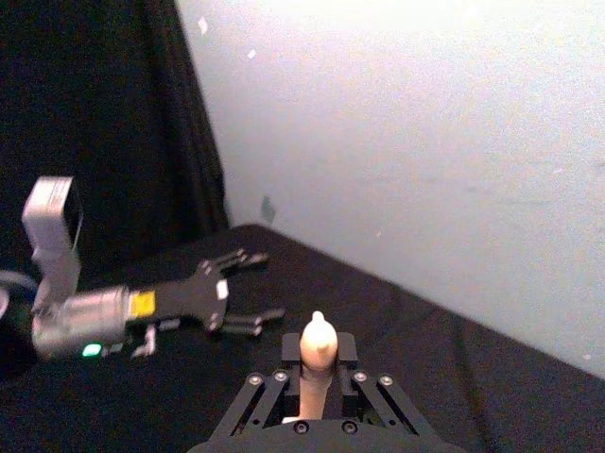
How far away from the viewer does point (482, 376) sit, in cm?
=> That's 39.6 cm.
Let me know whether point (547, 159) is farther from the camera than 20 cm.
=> yes
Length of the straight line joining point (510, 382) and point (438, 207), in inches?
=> 8.4 in or so.
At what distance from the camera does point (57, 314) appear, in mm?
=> Close to 330 mm.
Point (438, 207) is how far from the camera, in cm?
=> 47.4 cm.
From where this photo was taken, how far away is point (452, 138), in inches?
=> The depth is 16.7 in.
